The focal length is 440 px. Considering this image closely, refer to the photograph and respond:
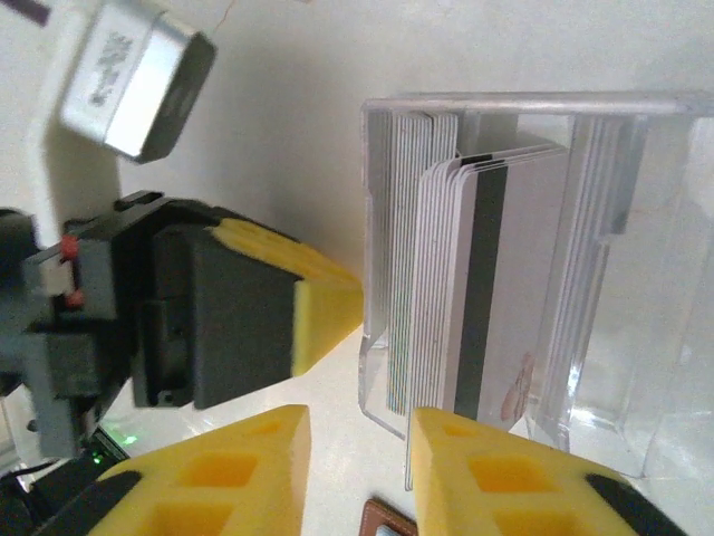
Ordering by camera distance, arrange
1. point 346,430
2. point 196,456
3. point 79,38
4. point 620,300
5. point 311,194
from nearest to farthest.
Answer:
point 196,456, point 79,38, point 620,300, point 311,194, point 346,430

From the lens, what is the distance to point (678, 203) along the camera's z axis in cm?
12.0

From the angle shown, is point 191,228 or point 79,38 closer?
point 79,38

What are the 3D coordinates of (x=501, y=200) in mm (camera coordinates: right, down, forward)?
(36, -17, 108)

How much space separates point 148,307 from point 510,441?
0.381ft

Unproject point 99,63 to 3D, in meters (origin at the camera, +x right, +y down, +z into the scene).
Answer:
(-0.070, -0.056, 0.118)

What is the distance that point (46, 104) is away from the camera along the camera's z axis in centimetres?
12.0

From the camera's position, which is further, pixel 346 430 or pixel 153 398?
pixel 346 430

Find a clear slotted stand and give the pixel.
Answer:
(626, 367)

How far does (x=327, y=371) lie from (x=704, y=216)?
0.547 ft

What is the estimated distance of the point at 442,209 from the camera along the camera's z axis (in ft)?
0.327

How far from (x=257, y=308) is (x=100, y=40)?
0.284 feet

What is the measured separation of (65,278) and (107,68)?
2.30 inches

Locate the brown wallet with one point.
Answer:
[389, 524]

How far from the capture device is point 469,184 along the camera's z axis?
0.097 meters

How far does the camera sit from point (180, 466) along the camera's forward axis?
6.6 centimetres

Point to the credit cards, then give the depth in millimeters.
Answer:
[445, 289], 104 millimeters

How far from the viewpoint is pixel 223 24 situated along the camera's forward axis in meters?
0.194

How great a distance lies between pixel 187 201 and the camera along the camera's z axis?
171 mm

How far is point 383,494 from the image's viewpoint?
0.229 metres
